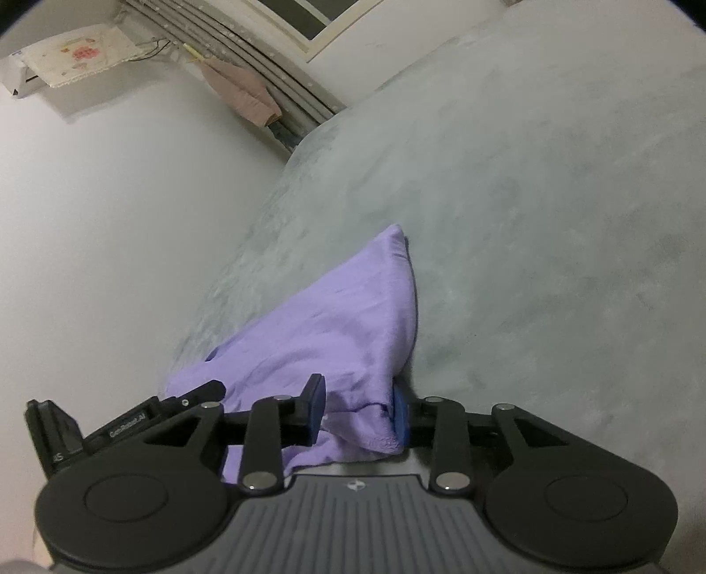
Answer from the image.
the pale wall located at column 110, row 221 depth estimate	110.8 centimeters
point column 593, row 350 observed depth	9.8 centimeters
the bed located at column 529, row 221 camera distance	15.9 centimeters
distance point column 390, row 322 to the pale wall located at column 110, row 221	148.6 centimeters
